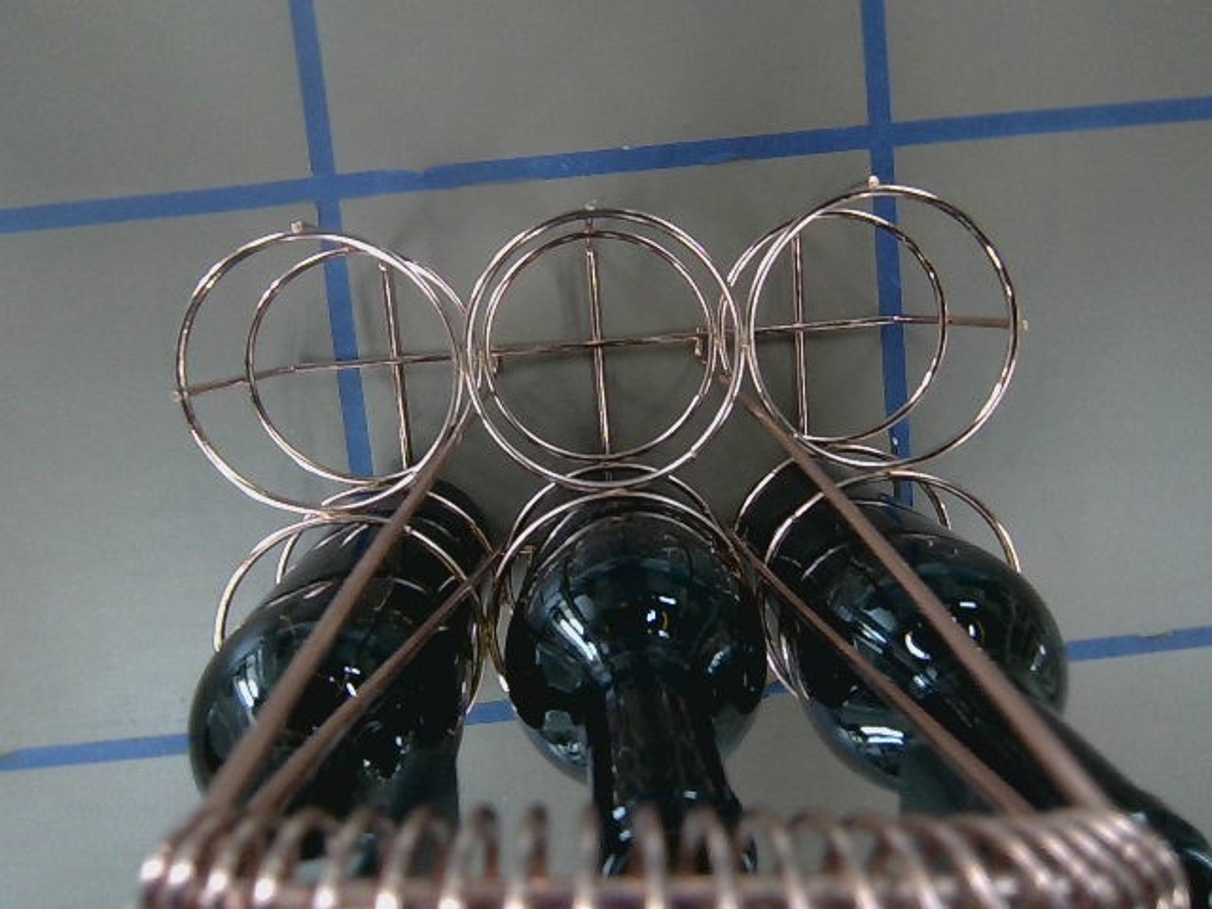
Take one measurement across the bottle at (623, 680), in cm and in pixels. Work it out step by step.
True size ≈ 6.8 cm
Edge pixels: (529, 728), (756, 614)
Size in the image = √((756 − 529)² + (728 − 614)²) = 254 px
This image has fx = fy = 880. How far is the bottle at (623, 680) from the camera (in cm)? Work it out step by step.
Distance from the camera = focal length × true size ÷ size in the image = 880 × 6.8 ÷ 254 = 23.6 cm
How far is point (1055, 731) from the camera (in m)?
0.180
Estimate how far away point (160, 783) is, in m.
0.407
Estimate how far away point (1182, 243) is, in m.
0.383
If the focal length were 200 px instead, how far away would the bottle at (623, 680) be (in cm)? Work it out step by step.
Distance from the camera = focal length × true size ÷ size in the image = 200 × 6.8 ÷ 254 = 5.4 cm
